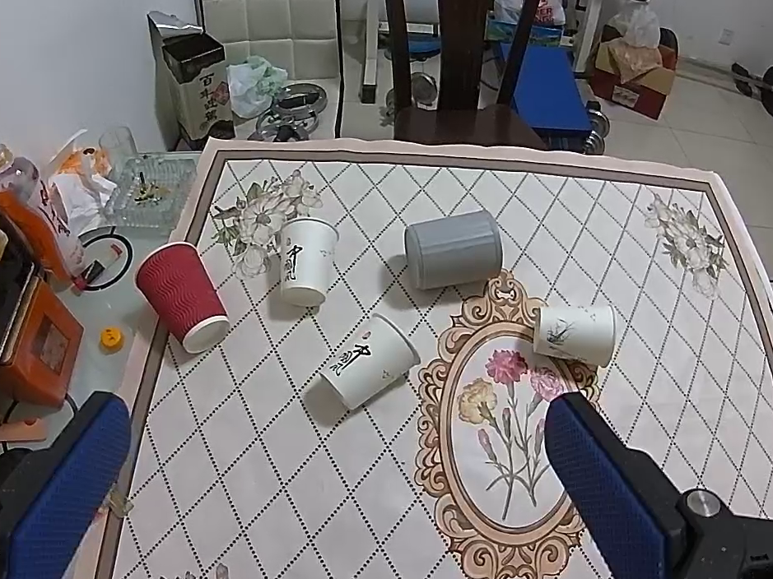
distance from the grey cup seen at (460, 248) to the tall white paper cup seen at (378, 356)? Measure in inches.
About 6.2 inches.
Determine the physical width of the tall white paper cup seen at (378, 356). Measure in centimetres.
About 6.1 centimetres.
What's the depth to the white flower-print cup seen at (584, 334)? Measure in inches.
About 19.1 inches.
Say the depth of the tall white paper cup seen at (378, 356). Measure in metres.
About 0.485 metres.
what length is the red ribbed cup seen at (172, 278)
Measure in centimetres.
About 12.3 centimetres.
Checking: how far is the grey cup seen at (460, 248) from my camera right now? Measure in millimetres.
About 550 millimetres.
